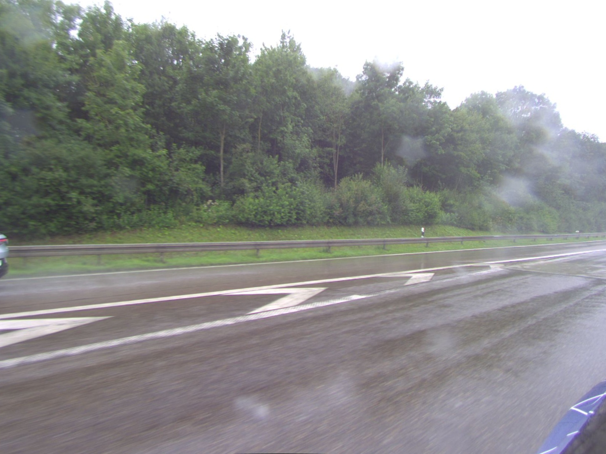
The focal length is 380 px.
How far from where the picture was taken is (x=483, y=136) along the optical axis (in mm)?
43950

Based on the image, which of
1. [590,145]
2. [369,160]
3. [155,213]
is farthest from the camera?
[590,145]

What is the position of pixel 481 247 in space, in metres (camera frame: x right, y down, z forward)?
(11.16, 1.27, 24.36)

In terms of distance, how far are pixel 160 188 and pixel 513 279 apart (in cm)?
1569

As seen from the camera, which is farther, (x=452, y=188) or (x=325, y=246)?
(x=452, y=188)

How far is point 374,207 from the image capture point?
85.0 feet

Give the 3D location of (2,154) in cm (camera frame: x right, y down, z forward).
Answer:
(-1164, -272, 1386)

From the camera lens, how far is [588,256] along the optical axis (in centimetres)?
1908

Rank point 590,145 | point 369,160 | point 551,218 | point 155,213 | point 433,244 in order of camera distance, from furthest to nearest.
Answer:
point 590,145, point 551,218, point 369,160, point 433,244, point 155,213

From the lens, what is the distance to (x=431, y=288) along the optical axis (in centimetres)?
890

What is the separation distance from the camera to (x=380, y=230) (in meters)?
26.5

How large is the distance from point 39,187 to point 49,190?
342 mm

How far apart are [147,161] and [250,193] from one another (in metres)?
6.60

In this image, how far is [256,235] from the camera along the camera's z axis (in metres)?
20.3

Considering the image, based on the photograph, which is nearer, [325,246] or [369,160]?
[325,246]

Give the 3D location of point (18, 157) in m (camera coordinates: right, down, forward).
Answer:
(-11.34, -2.68, 14.32)

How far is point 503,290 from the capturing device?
8.74 meters

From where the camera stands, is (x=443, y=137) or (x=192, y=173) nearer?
(x=192, y=173)

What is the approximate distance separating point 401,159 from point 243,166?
77.2 ft

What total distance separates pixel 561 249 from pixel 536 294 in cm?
1940

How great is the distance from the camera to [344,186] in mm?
25042

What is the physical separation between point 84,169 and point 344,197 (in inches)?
594

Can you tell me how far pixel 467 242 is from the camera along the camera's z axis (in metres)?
25.9
